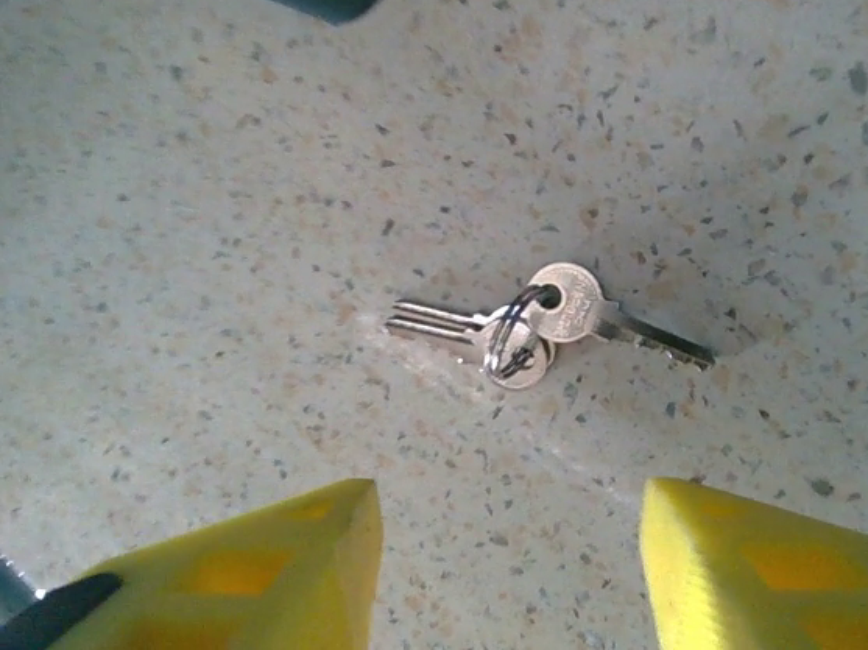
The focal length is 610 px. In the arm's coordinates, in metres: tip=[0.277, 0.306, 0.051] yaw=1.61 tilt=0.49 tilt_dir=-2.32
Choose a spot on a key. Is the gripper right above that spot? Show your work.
Key: at (583, 314)
Going straight down, the gripper lands at: (575, 421)
Offset right in the picture ≈ 0.002 m
Offset up in the picture ≈ 0.024 m
Picture right, in the arm's axes = (cos(yaw), sin(yaw)) = (cos(1.61), sin(1.61)) = (-0.039, 0.999)
Picture up, in the arm's axes = (-sin(yaw), cos(yaw)) = (-0.999, -0.039)
Move = offset right × picture right + offset up × picture up = 0.002 × (-0.039, 0.999) + 0.024 × (-0.999, -0.039) = (-0.024, 0.001) m
New position = tip + move = (0.277, 0.306) + (-0.024, 0.001) = (0.253, 0.307) m
Length of the move = √((-0.024)² + 0.001²) = 0.024 m
Lined up (within 0.02 m)? 0.024 ≥ 0.02, so no
